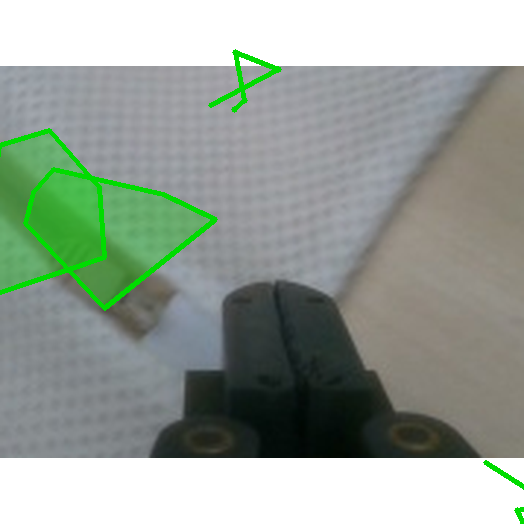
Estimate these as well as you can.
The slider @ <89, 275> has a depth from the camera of 0.153 m.
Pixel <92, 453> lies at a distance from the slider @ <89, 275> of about 0.043 m.
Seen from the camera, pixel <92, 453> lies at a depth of 0.137 m.
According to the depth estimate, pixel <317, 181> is 0.159 m from the camera.
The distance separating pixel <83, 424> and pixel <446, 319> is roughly 0.087 m.
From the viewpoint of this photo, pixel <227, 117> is 0.166 m away.
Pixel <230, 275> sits 0.152 m from the camera.
